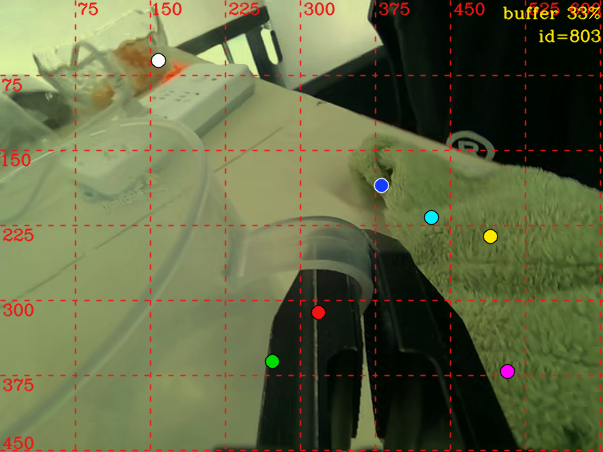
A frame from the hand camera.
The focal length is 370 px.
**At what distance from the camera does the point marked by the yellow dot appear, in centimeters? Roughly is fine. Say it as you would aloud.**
thirteen centimetres

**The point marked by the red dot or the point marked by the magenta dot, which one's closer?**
the point marked by the red dot

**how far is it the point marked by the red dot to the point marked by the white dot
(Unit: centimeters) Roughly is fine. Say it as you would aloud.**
fifty centimetres

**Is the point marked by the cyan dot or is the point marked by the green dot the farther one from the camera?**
the point marked by the cyan dot

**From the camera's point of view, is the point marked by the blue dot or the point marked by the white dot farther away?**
the point marked by the white dot

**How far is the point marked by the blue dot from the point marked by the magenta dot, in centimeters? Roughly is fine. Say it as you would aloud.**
twelve centimetres

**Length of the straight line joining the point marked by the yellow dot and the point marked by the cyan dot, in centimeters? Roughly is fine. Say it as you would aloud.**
three centimetres

